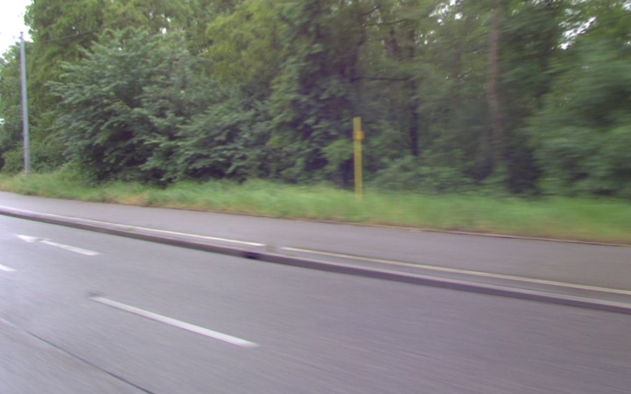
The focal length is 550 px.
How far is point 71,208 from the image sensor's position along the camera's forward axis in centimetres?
2067

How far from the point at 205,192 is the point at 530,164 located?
1053 cm

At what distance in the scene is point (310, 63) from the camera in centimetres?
1795

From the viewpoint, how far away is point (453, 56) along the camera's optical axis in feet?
51.7

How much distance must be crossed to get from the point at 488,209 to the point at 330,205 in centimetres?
410

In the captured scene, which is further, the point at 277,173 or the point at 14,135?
the point at 14,135

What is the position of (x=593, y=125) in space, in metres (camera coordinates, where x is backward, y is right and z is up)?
(-10.61, 5.52, 1.37)

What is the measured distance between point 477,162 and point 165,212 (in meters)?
9.43

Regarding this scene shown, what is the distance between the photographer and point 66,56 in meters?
35.2

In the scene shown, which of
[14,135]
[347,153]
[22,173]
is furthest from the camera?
[14,135]

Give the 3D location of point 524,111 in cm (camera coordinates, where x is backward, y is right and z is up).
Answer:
(-1380, 536, 214)

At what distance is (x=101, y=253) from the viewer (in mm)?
10707

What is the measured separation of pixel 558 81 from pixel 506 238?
488cm

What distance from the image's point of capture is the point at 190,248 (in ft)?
35.6

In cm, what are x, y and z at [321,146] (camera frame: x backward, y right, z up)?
(-1850, 21, 168)

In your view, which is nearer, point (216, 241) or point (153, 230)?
point (216, 241)

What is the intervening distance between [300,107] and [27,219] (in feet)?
31.1

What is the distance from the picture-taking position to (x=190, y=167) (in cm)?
2165

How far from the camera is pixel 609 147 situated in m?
10.4

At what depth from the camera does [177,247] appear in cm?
1115

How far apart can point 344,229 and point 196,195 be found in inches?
290

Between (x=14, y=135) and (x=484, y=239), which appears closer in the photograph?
(x=484, y=239)

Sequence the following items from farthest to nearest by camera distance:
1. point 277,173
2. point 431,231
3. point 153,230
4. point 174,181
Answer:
point 277,173 → point 174,181 → point 153,230 → point 431,231
